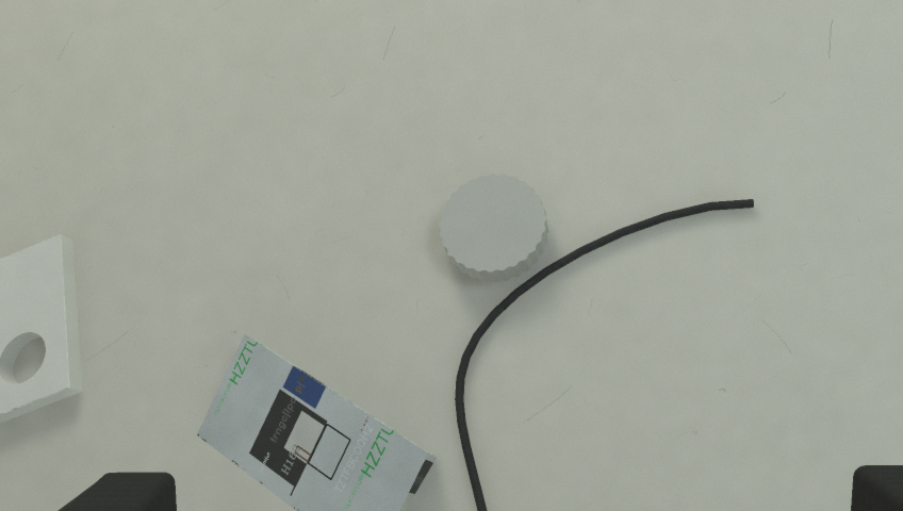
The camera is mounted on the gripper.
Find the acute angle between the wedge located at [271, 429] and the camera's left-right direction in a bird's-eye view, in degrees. 32°
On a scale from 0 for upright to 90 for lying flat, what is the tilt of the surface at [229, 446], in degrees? 73°
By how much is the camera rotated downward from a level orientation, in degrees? 64°
